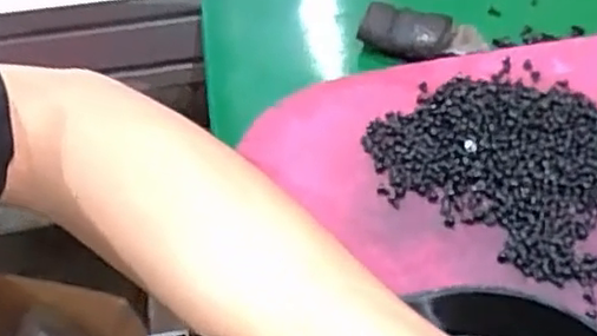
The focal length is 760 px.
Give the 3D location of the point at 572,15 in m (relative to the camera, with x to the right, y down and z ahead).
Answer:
(0.169, -0.094, 0.457)

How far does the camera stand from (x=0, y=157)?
0.999 ft

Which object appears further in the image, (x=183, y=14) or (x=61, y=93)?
(x=183, y=14)

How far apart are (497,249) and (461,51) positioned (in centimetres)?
13.7

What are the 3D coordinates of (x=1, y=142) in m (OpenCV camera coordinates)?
(-0.113, -0.010, 0.304)

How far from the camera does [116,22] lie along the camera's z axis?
20.43 inches

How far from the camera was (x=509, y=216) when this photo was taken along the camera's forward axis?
355mm

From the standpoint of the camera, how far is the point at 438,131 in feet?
1.271

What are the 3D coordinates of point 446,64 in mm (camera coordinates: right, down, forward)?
(83, -58, 421)

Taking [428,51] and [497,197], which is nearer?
[497,197]

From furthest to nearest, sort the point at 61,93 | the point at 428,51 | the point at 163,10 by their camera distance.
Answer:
the point at 163,10, the point at 428,51, the point at 61,93

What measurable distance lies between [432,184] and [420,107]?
0.167 feet

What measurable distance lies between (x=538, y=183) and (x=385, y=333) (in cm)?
15.9

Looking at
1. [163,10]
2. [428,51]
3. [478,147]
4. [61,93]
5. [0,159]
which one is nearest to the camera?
[0,159]

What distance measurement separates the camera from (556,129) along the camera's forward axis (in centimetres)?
37.6

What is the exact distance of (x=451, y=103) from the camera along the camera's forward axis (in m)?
0.399

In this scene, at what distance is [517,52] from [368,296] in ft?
0.749

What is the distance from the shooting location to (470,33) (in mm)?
437

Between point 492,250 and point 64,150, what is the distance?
0.191 metres

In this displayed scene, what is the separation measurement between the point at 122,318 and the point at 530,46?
2.271 ft

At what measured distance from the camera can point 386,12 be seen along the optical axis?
0.438 meters

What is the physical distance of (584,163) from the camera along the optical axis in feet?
1.204

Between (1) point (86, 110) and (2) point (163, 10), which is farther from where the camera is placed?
(2) point (163, 10)
